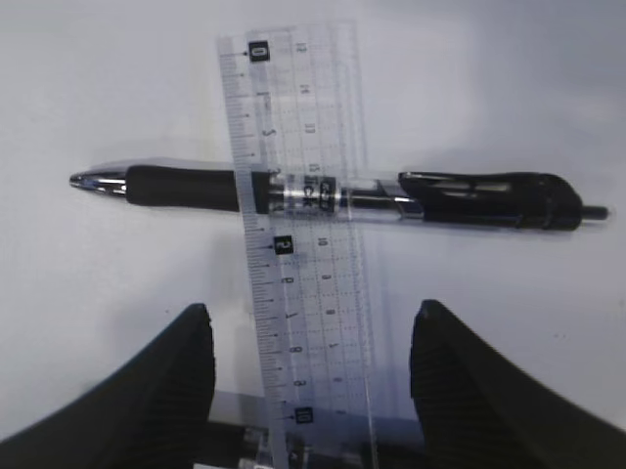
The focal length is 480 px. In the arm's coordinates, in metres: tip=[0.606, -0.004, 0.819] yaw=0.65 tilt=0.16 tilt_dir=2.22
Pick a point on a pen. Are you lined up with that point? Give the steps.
Pen: at (538, 200)
Where the gripper would land: (308, 288)
Offset right in the image ~ 0.063 m
Offset up in the image ~ 0.026 m
Image right, in the arm's axes = (cos(yaw), sin(yaw)) = (cos(0.65), sin(0.65)) = (0.796, 0.605)
Image up, in the arm's axes = (-sin(yaw), cos(yaw)) = (-0.605, 0.796)
Move = offset right * image right + offset up * image up = 0.063 * (0.796, 0.605) + 0.026 * (-0.605, 0.796) = (0.034, 0.059) m
Goal = tip + move = (0.606, -0.004) + (0.034, 0.059) = (0.640, 0.055) m
Distance to move = sqrt(0.034**2 + 0.059**2) = 0.068 m
Lined up (within 0.02 m)? 0.068 >= 0.02, so no
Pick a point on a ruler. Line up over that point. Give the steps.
Ruler: at (290, 78)
Where the gripper would land: (308, 288)
Offset right in the image ~ -0.004 m
Offset up in the image ~ 0.059 m
Image right, in the arm's axes = (cos(yaw), sin(yaw)) = (cos(0.65), sin(0.65)) = (0.796, 0.605)
Image up, in the arm's axes = (-sin(yaw), cos(yaw)) = (-0.605, 0.796)
Move = offset right * image right + offset up * image up = -0.004 * (0.796, 0.605) + 0.059 * (-0.605, 0.796) = (-0.039, 0.045) m
Goal = tip + move = (0.606, -0.004) + (-0.039, 0.045) = (0.567, 0.041) m
Distance to move = sqrt((-0.039)**2 + 0.045**2) = 0.060 m
Already lined up (within 0.02 m)? 0.060 >= 0.02, so no
